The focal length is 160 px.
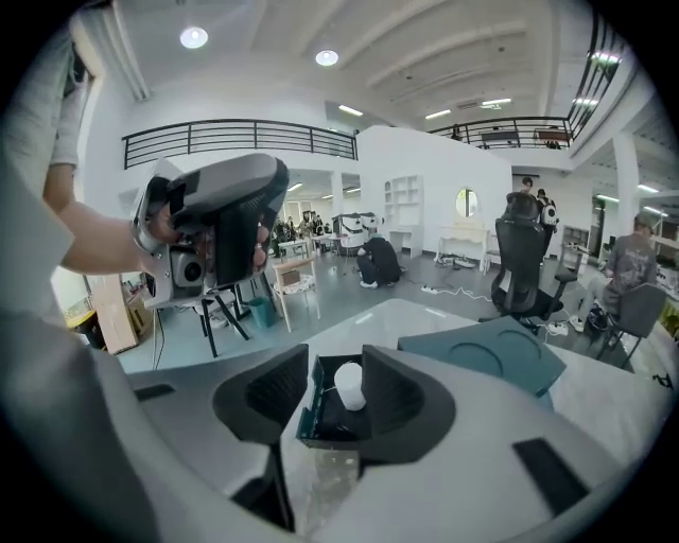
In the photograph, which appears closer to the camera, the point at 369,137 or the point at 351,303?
the point at 351,303

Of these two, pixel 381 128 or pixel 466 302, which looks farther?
pixel 381 128

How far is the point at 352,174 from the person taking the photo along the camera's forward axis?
15.025 ft

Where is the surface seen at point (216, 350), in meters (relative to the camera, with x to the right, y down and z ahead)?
(-1.127, 0.774, 1.178)

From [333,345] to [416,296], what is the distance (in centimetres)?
184.0

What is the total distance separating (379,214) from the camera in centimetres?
435.8

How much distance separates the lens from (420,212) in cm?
337.9

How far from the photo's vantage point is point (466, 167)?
2370mm

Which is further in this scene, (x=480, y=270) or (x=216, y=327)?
(x=480, y=270)

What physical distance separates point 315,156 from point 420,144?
8.641 ft

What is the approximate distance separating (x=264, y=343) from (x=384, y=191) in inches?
170.70

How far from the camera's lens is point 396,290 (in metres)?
2.136

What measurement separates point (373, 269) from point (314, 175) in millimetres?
3694

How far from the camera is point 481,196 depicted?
7.661ft

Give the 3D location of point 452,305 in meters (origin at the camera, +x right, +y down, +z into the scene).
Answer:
(1.316, 0.444, 1.585)

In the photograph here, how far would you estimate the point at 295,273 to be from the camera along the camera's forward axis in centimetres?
152.4

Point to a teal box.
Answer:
(307, 423)

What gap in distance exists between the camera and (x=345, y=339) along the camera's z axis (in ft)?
1.272
